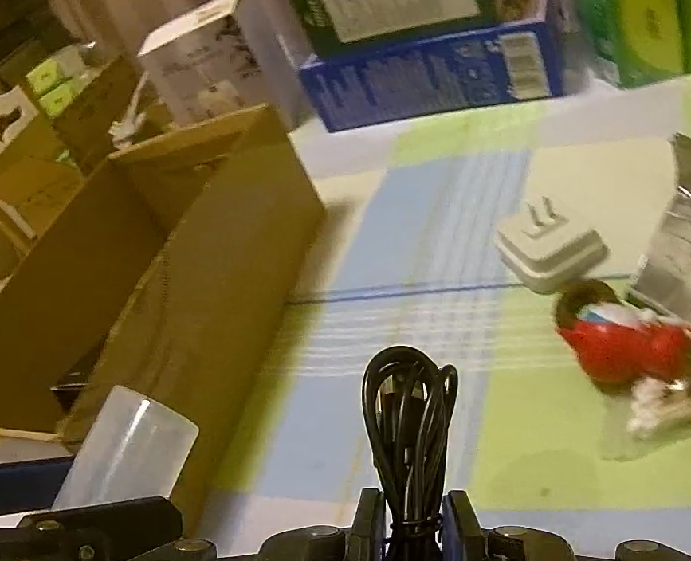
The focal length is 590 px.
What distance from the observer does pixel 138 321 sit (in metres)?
0.340

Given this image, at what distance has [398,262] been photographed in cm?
47.6

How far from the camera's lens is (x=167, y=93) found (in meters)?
0.696

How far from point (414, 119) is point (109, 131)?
98.0cm

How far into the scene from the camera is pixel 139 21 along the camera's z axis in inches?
68.06

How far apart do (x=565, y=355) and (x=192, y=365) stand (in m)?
0.239

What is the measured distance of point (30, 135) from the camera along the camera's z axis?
4.627 feet

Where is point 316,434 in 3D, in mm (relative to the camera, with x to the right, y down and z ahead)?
(-20, 101, 384)

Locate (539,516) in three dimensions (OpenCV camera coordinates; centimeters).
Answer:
(10.0, 12.2, 28.2)

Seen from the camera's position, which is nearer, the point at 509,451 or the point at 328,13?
the point at 509,451

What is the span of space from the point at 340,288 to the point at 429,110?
257 millimetres

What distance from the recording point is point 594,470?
0.287m

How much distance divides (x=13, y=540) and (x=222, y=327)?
301 millimetres

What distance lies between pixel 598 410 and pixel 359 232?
277 millimetres

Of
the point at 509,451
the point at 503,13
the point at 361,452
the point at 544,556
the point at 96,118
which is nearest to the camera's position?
the point at 544,556

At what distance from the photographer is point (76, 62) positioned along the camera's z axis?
56.53 inches

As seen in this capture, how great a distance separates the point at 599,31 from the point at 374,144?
0.264 metres

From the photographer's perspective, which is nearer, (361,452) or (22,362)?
(361,452)

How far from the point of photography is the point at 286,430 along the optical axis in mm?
396

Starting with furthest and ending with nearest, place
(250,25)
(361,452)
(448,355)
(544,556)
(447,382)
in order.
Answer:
(250,25), (448,355), (361,452), (447,382), (544,556)

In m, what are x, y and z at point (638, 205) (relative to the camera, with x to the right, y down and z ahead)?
(0.223, -0.064, 0.419)

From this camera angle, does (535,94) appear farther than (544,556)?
Yes

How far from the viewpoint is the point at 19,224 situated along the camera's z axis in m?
1.416
